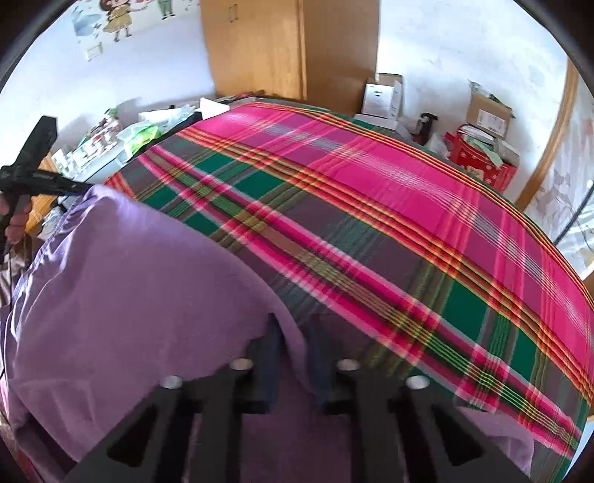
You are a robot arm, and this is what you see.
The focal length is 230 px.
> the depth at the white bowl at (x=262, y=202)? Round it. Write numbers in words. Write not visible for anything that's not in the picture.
not visible
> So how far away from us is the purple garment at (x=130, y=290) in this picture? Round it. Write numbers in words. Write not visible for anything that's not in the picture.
fourteen centimetres
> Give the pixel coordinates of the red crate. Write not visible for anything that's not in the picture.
(x=479, y=163)
